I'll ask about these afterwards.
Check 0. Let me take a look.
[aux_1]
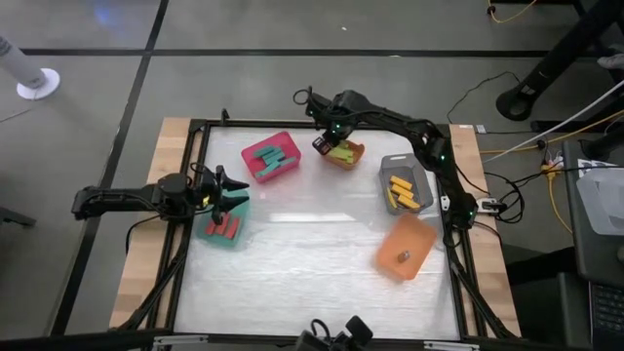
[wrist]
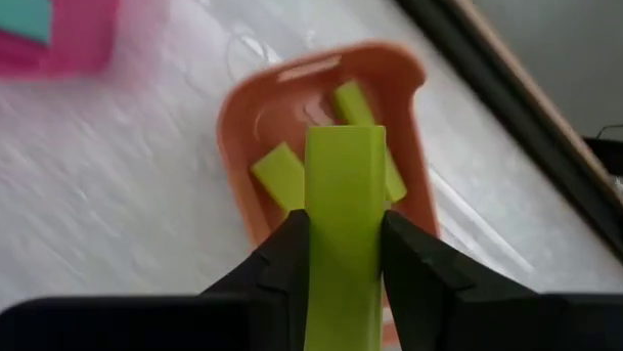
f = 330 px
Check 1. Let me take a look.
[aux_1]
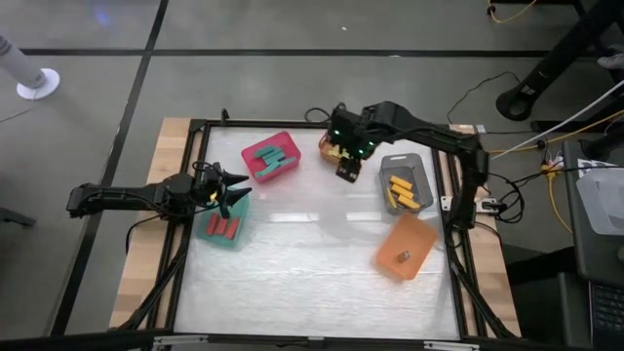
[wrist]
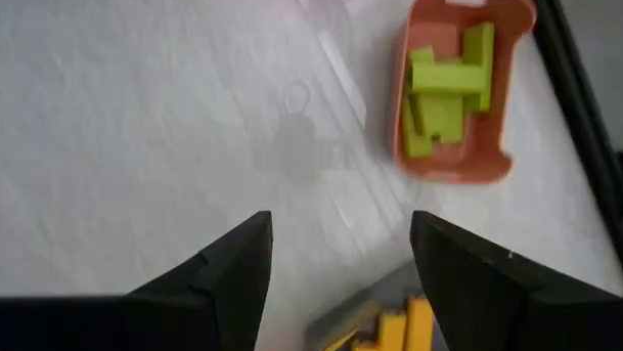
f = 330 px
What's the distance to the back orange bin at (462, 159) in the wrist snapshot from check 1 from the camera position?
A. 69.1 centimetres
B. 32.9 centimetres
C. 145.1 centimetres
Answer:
B
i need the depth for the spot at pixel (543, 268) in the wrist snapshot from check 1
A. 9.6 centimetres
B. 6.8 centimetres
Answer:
B
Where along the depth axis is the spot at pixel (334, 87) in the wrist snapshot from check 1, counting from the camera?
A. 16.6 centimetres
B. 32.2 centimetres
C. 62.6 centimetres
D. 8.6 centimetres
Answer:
B
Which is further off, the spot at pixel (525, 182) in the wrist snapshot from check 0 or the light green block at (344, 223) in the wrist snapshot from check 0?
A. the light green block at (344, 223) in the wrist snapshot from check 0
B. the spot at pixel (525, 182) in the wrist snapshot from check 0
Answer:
B
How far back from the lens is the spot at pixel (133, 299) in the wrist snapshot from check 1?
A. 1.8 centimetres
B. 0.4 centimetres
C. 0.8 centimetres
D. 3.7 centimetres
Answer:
D
